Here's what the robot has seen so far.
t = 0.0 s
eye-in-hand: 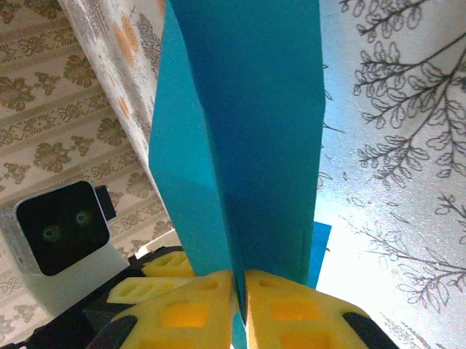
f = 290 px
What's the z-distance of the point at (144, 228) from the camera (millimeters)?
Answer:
I'd estimate 718 millimetres.
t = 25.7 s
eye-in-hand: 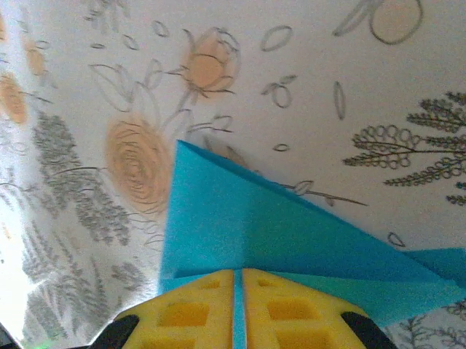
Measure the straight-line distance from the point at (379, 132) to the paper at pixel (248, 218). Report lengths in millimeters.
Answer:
Best guess: 45 millimetres.
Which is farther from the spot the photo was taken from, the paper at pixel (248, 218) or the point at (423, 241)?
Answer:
The more distant is the paper at pixel (248, 218).
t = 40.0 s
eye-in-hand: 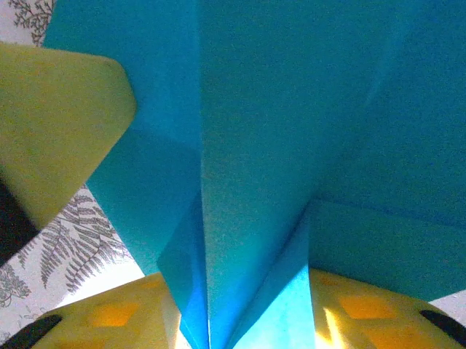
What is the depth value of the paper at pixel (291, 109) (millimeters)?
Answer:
Estimated at 66 millimetres.
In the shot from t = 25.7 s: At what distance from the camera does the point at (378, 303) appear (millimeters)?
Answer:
Approximately 76 millimetres.
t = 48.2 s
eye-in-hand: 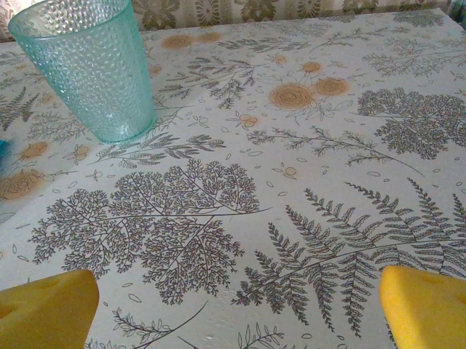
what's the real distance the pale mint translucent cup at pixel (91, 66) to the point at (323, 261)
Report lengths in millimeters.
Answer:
Around 187 millimetres, point to point.
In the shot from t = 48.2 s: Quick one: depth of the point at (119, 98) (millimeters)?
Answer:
Maybe 205 millimetres.
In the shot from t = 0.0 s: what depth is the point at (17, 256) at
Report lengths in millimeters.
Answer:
Roughly 150 millimetres from the viewpoint.
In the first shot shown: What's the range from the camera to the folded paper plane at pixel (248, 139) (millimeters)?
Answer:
Close to 80 millimetres.
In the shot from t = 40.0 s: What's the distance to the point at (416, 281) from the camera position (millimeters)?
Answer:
Around 74 millimetres.
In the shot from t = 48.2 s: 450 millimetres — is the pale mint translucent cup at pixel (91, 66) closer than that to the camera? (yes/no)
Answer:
Yes
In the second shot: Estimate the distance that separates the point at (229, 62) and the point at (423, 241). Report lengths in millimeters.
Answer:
The distance is about 66 millimetres.
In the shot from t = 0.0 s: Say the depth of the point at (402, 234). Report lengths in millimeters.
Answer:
The point at (402, 234) sits about 84 millimetres away.
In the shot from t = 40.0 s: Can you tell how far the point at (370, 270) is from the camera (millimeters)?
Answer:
Approximately 77 millimetres.
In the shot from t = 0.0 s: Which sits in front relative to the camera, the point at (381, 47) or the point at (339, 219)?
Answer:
The point at (381, 47) is in front.
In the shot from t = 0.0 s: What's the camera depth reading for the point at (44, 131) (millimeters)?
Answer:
Around 595 millimetres.
